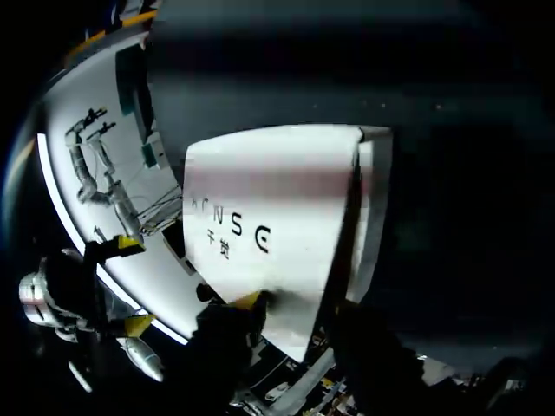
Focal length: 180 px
Q: Can you measure point (182, 328) to point (230, 227) (cm)? Round it. Reply in plain English.
A: The direct distance between point (182, 328) and point (230, 227) works out to 448 cm.
Q: Check the photo: how much farther is point (230, 227) than point (385, 156) (cm)? Round it. Reply in plain English.
A: Depth-wise, point (230, 227) exceeds point (385, 156) by 5 cm.
Q: Is the distance from the camera to point (149, 281) greater than the distance to point (182, 328)?
A: no
Q: point (324, 249) further than 12 cm from cam
A: no
Q: Roughly how far is point (168, 305) from point (324, 249) in the actual scene (cm)? Round it. Reply in plain English.
A: The distance of point (168, 305) from point (324, 249) is about 408 cm.
